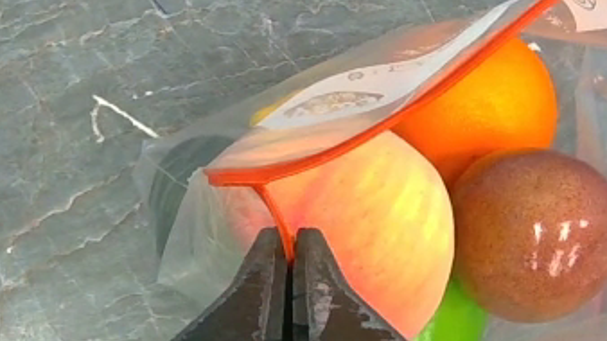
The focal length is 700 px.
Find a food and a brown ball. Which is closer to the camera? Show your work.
Food: pixel (503, 104), depth ≈ 26.0 cm
Brown ball: pixel (539, 221), depth ≈ 22.2 cm
Comparison: 22.2 < 26.0
Closer to the camera: brown ball
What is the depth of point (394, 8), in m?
0.407
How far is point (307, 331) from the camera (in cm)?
9.2
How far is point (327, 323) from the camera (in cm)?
9.4
